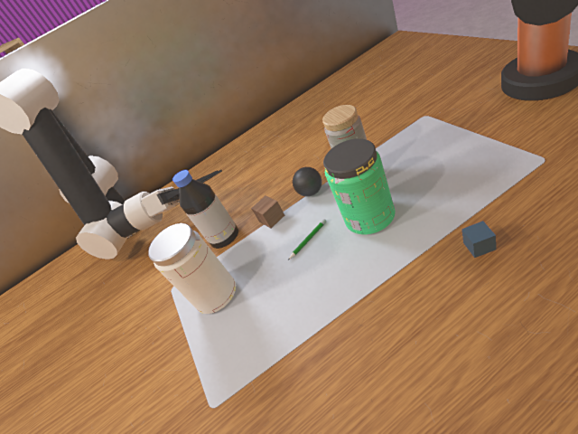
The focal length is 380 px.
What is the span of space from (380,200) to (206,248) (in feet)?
0.887

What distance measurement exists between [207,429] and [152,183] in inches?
26.64

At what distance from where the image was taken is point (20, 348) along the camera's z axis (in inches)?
29.30

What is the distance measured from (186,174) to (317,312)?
1.039ft

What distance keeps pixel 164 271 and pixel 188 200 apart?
157mm

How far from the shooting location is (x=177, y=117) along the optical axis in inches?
37.56

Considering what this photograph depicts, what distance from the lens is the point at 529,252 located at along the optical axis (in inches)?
19.04

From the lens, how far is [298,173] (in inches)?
27.71

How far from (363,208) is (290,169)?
30.1 centimetres

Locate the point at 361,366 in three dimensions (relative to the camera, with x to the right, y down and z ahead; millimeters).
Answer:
(89, 183, 463)

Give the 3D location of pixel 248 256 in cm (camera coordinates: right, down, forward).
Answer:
(-7.1, 7.0, 67.9)

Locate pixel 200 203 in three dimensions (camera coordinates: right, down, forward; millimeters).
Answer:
(-154, -23, 658)

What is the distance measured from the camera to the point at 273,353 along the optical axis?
0.521 meters

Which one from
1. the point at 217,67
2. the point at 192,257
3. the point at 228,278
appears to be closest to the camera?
the point at 192,257

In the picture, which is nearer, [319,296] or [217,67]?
[319,296]

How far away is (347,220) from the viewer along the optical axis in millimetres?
600

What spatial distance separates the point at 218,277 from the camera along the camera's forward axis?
585 millimetres

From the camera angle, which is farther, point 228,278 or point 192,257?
point 228,278

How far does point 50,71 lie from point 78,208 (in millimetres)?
297

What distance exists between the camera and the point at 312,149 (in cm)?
85.0

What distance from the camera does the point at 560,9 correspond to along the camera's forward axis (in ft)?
1.901

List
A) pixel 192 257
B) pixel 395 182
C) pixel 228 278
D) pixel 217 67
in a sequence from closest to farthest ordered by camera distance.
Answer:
pixel 192 257 < pixel 228 278 < pixel 395 182 < pixel 217 67
